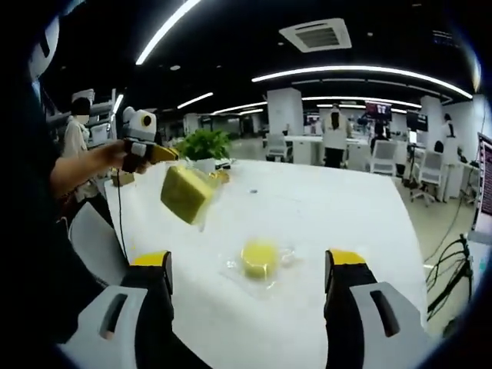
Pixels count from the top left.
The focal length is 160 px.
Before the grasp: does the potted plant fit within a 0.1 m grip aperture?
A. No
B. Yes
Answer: A
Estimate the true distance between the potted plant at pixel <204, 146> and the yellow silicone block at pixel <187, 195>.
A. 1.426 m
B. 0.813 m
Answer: B
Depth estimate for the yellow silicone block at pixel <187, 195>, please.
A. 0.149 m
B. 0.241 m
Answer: B
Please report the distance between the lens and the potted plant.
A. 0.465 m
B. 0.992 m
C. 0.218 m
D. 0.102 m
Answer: B
